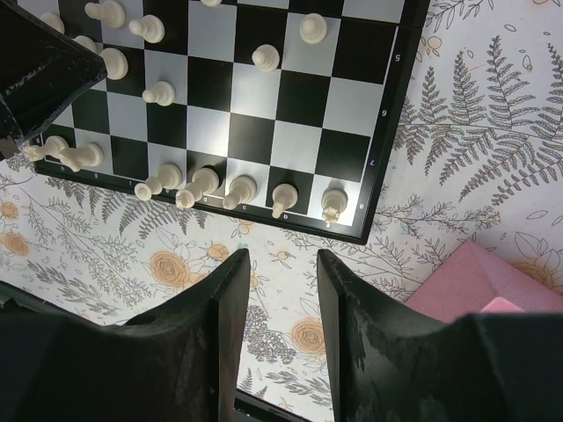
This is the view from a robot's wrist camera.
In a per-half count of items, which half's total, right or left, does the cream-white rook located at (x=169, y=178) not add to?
Right
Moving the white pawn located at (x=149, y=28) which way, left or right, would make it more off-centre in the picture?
Left
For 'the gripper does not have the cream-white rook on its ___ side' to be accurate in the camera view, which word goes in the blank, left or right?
Right
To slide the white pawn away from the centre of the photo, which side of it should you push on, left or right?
Right
